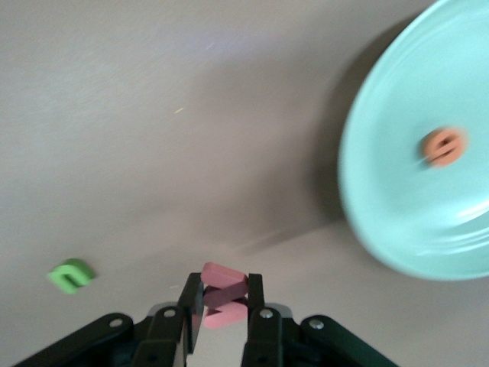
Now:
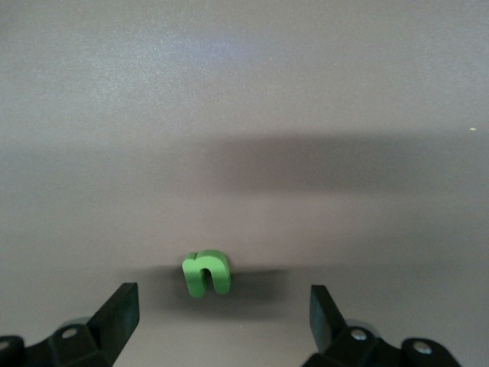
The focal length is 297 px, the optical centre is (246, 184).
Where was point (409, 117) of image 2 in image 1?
[132, 120]
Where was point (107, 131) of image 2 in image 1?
out of view
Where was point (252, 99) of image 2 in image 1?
[24, 155]
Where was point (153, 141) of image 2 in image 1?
out of view
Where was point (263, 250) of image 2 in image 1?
[99, 246]
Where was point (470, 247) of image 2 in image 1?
[233, 187]
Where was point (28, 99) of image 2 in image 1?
out of view
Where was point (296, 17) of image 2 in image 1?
[13, 89]
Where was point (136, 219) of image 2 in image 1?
[7, 261]
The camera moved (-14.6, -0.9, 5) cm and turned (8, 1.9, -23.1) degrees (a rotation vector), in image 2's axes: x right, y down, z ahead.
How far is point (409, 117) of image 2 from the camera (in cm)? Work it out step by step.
In image 1: (132, 120)
Lens distortion: small
With the camera's turn undone = (132, 120) rotated by (-8, -1.9, 23.1) degrees = (150, 120)
Parallax in x = 150 - 409 = -259 px
Pixels from centre = 150 - 246 = -96 px
Depth = (focal length × move right - pixels from centre × move ahead) / parallax = (297 × (-14.6) - (-96) × 5) / (-259) = (-4336.2 - (-480)) / (-259) = -3856.2 / (-259) = 14.9 cm
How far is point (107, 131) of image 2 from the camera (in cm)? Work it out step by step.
In image 1: out of view, so can't triangulate
Estimated depth ≈ 15.4 cm
